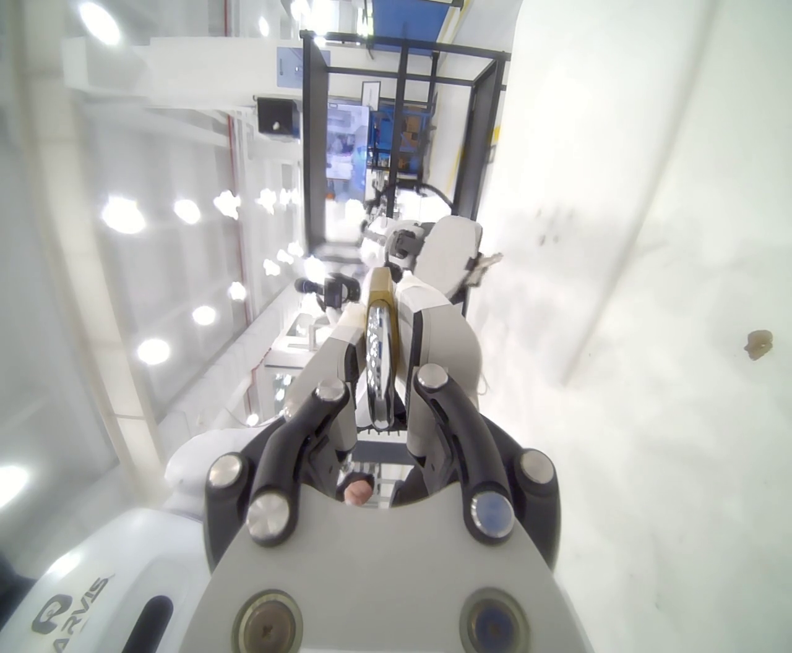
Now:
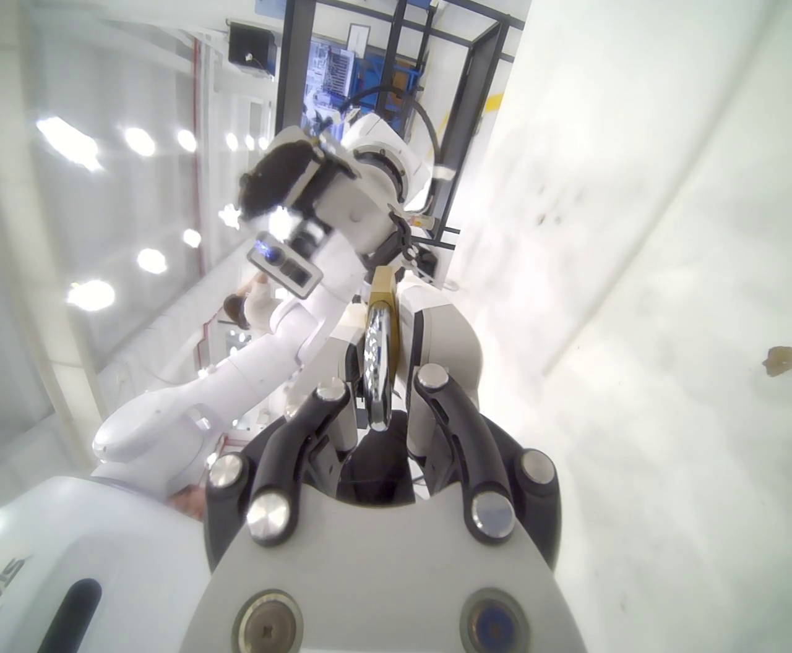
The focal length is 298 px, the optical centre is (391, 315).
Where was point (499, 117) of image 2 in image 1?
[497, 151]
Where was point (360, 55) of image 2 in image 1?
[374, 108]
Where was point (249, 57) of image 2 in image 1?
[276, 125]
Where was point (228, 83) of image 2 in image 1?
[260, 150]
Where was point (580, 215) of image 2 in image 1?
[573, 232]
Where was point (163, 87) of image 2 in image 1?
[204, 161]
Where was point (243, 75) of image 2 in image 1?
[272, 142]
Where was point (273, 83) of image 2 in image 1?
[299, 145]
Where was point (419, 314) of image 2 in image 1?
moved
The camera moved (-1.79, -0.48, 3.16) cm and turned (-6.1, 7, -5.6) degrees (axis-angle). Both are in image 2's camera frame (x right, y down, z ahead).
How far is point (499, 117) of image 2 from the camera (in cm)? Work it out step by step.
Same point in image 1: (497, 151)
Lens distortion: small
Corrected for the turn = (497, 151) rotated by (6.1, -7, 5.6) degrees = (480, 125)
Shift in x = 480 − 499 = -19 px
Pixels from centre = 480 − 391 = 89 px
Depth = (focal length × move right − pixels from centre × move ahead) ÷ shift = (298 × (-1.79) − 89 × 3.16) ÷ (-19) = (-533.42 − 281.24) ÷ (-19) = -814.66 ÷ (-19) = 42.9 cm
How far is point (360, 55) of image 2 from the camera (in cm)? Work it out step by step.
Same point in image 1: (374, 108)
Lens distortion: too large to triangulate
Depth ≈ 332.5 cm
